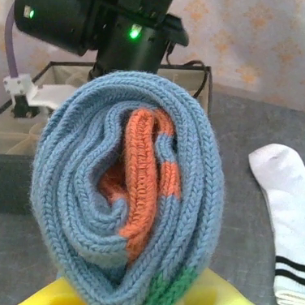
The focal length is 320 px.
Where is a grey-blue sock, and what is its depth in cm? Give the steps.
Position in the image: (123, 201)
Endpoints: (61, 275), (198, 104)
Size in the image = sqrt((198 - 61)**2 + (275 - 104)**2) = 219 px
Physical size ~ 4.8 cm
Depth = focal length * physical size / size in the image = 320 * 4.8 / 219 = 7.0 cm
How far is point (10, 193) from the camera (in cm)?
41.6
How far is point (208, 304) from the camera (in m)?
0.069
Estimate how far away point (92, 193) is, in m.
0.068
